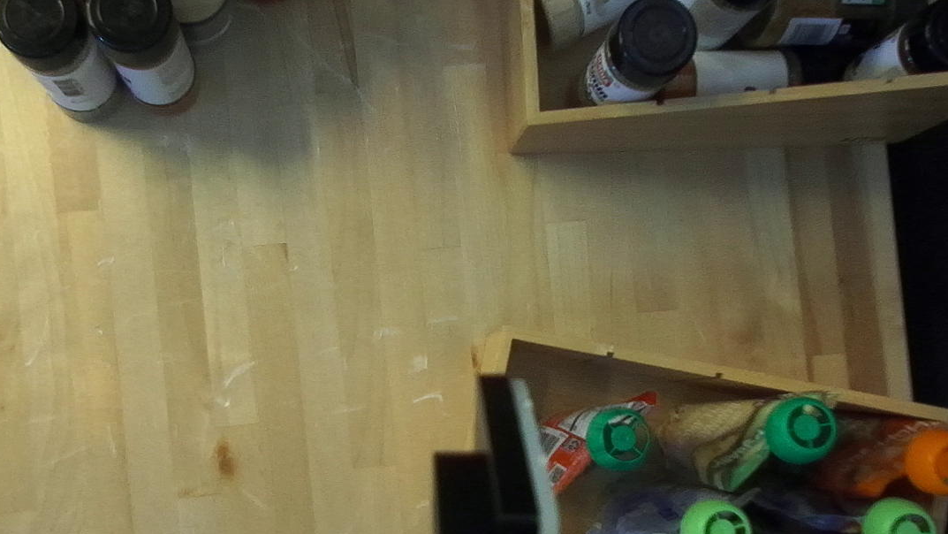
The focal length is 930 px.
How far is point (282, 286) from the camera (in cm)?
59.5
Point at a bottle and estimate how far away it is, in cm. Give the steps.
Pixel: (35, 12)
Endpoints: (32, 72), (85, 23)
Apparent size = √((85 − 32)² + (72 − 23)²) = 72 px
True size ≈ 3.9 cm
Depth = focal length × true size ÷ apparent size = 930 × 3.9 ÷ 72 = 50.4 cm
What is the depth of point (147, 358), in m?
0.587
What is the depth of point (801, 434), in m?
0.454
